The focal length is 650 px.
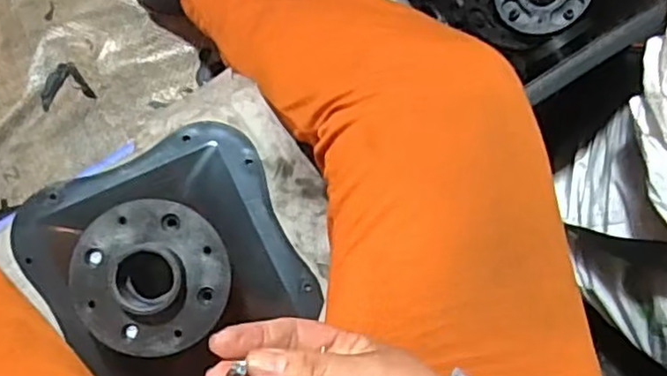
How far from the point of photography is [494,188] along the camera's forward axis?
14.32 inches

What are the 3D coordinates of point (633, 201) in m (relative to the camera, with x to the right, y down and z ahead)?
(0.281, 0.013, 0.590)

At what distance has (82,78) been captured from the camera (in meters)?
0.733

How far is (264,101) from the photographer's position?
49.8 cm

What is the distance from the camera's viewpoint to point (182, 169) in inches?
18.51

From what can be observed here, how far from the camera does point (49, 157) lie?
2.404 feet

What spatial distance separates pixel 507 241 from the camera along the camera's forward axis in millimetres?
358

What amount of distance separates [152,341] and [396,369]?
172mm

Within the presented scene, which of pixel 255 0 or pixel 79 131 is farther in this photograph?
pixel 79 131

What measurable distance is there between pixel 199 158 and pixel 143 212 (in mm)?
79

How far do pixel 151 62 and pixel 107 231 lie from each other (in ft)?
1.236

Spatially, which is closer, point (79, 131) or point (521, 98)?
point (521, 98)

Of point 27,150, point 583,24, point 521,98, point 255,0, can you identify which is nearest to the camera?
point 521,98

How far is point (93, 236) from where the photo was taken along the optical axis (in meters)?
0.405

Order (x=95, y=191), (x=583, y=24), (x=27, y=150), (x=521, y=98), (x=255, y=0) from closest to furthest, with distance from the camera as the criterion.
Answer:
(x=521, y=98) < (x=95, y=191) < (x=255, y=0) < (x=583, y=24) < (x=27, y=150)

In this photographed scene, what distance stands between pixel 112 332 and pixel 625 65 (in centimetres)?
52.8

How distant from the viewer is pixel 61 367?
41.5 centimetres

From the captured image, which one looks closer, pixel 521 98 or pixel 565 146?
pixel 521 98

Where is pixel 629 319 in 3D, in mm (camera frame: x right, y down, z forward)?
(300, 133, 629)

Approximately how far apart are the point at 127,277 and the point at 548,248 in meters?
0.255

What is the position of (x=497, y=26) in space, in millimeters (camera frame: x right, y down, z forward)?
(172, -167, 679)

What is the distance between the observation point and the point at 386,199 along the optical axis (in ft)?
1.265

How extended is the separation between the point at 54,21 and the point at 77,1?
0.034 metres
